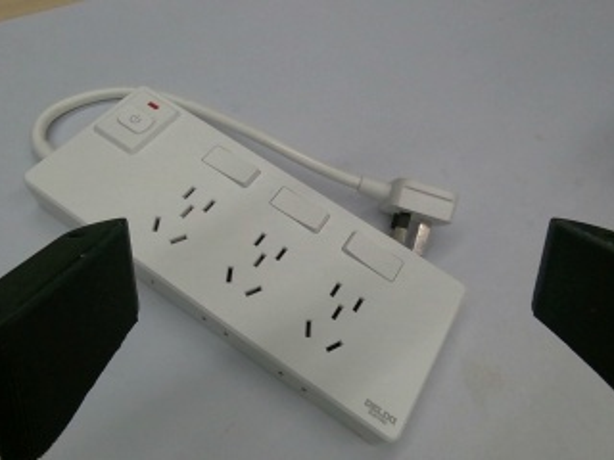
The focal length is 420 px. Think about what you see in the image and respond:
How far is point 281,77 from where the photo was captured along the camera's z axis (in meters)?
0.291

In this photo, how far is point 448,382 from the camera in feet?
0.687

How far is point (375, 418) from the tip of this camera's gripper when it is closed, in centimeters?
9.5

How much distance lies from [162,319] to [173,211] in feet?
0.175

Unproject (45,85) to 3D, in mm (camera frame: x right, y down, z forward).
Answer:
(-165, -91, 261)

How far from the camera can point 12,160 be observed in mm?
234

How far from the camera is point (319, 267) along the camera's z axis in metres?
0.203

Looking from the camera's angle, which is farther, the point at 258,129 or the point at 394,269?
the point at 258,129

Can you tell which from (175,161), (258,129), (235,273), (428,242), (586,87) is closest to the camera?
(235,273)

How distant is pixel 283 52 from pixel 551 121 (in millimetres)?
208

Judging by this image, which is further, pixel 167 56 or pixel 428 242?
pixel 167 56

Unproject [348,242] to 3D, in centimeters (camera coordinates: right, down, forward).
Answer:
(2.1, 0.6, 21.0)

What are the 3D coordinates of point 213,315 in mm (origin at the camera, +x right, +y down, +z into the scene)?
(-41, 38, 185)

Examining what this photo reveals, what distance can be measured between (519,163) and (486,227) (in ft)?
0.208

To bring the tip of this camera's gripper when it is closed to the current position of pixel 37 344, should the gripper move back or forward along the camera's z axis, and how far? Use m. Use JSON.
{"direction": "back", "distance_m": 0.051}

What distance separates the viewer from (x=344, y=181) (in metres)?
0.234

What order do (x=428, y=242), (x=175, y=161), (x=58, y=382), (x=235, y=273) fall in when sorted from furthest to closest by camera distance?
1. (x=428, y=242)
2. (x=175, y=161)
3. (x=235, y=273)
4. (x=58, y=382)

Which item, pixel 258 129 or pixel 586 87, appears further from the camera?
pixel 586 87

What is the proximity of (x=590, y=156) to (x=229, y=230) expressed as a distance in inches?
10.59

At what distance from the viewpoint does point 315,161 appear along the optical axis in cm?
23.5

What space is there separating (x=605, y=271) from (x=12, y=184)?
266 mm

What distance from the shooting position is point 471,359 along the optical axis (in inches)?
8.54

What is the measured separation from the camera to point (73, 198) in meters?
0.203

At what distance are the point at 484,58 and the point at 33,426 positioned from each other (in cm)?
37.1

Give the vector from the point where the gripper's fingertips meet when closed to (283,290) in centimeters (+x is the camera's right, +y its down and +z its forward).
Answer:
(-2.1, 2.1, 8.1)

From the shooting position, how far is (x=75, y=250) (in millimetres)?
76

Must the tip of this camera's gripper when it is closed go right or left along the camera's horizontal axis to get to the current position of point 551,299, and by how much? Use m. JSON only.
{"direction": "right", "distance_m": 0.043}
